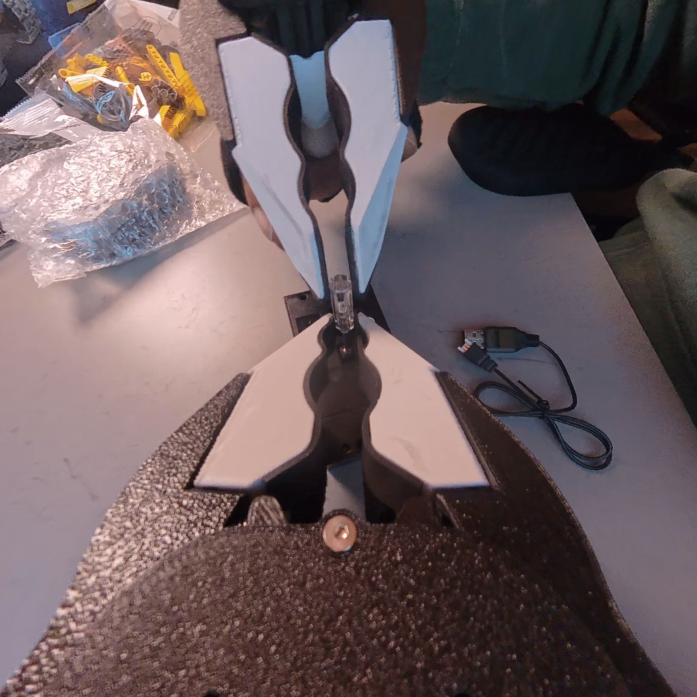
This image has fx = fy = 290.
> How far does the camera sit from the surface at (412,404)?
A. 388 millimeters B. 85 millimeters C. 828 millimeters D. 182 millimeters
B
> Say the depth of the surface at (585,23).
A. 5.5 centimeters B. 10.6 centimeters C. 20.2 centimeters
C
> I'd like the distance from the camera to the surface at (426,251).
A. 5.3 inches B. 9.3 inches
B
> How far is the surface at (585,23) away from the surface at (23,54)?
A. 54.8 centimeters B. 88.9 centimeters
A
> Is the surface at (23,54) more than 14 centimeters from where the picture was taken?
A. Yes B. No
A
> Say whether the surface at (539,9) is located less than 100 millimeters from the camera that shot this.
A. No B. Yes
A
